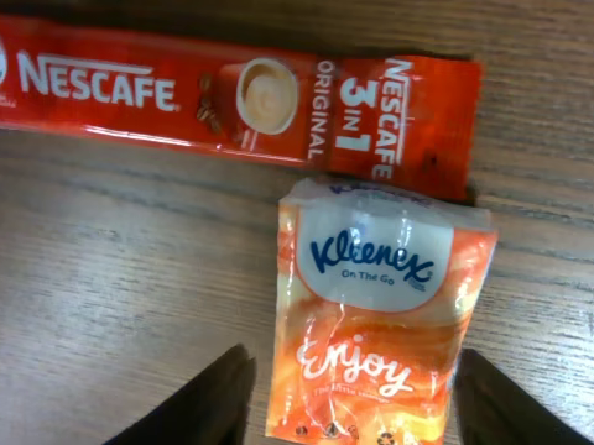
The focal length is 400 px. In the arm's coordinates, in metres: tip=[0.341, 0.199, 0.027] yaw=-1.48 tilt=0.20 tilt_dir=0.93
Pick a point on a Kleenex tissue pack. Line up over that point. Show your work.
Kleenex tissue pack: pixel (386, 326)
Going straight down, the gripper lands at: (355, 348)
Error right in the image ~ 0.008 m
Error up in the image ~ 0.006 m
Image right, in the arm's axes = (cos(yaw), sin(yaw)) = (cos(-1.48), sin(-1.48)) = (0.091, -0.996)
Image up, in the arm's axes = (-sin(yaw), cos(yaw)) = (0.996, 0.091)
Move = error right * image right + error up * image up = 0.008 * (0.091, -0.996) + 0.006 * (0.996, 0.091) = (0.007, -0.007) m
New position = tip + move = (0.341, 0.199) + (0.007, -0.007) = (0.348, 0.192) m
Length of the move = sqrt(0.007**2 + (-0.007)**2) = 0.010 m
Lined up before the move (within 0.02 m)? 0.010 < 0.02, so yes
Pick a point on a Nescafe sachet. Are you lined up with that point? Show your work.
Nescafe sachet: pixel (220, 92)
Going straight down, the gripper lands at: (355, 348)
Error right in the image ~ -0.039 m
Error up in the image ~ 0.063 m
Image right, in the arm's axes = (cos(yaw), sin(yaw)) = (cos(-1.48), sin(-1.48)) = (0.091, -0.996)
Image up, in the arm's axes = (-sin(yaw), cos(yaw)) = (0.996, 0.091)
Move = error right * image right + error up * image up = -0.039 * (0.091, -0.996) + 0.063 * (0.996, 0.091) = (0.059, 0.045) m
New position = tip + move = (0.341, 0.199) + (0.059, 0.045) = (0.400, 0.244) m
Length of the move = sqrt(0.059**2 + 0.045**2) = 0.074 m
Lined up (within 0.02 m)? 0.074 >= 0.02, so no
